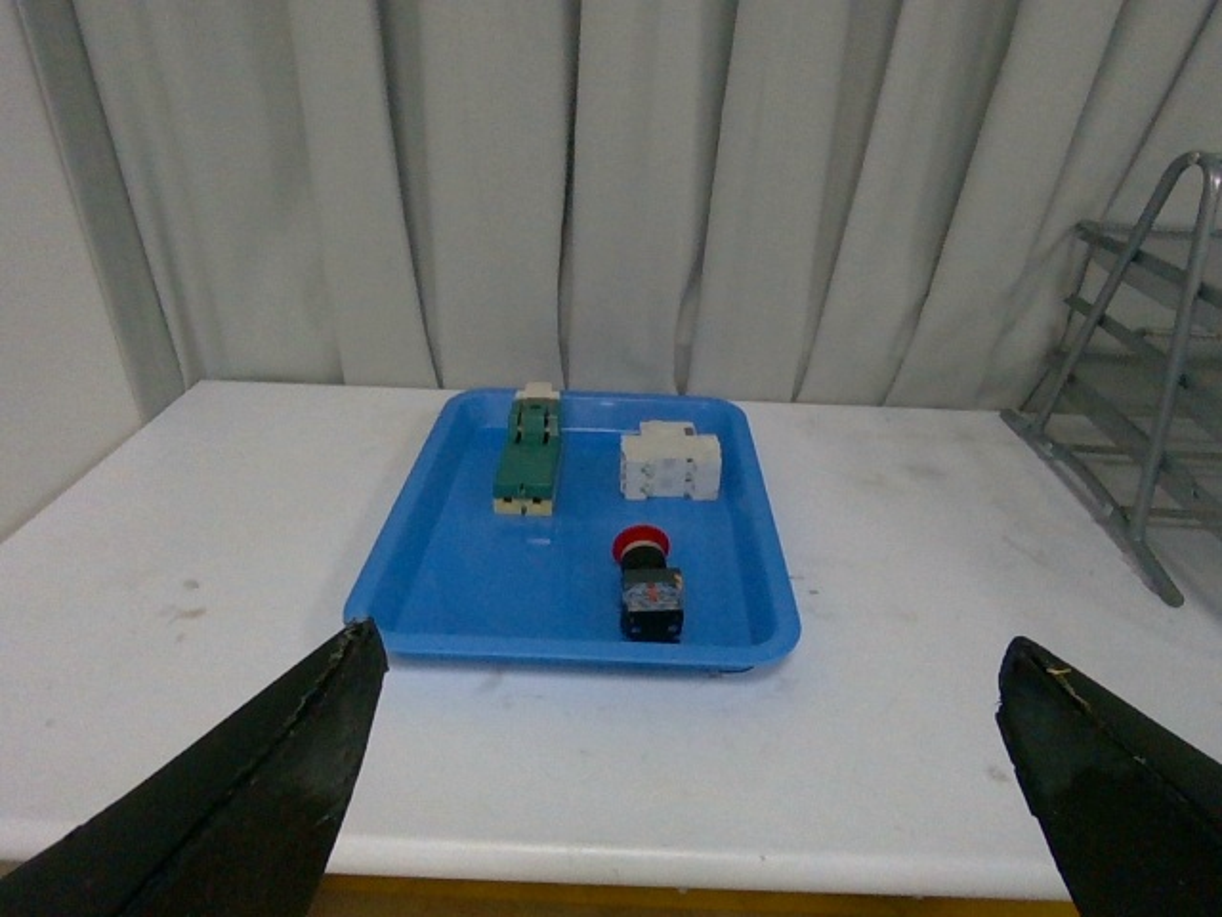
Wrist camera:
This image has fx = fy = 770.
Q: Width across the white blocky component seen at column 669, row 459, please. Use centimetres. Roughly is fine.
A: 8 cm
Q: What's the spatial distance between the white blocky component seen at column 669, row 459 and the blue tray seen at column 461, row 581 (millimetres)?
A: 185 mm
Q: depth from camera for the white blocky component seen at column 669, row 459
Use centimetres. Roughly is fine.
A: 59 cm
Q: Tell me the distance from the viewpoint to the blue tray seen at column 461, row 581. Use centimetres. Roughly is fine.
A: 51 cm
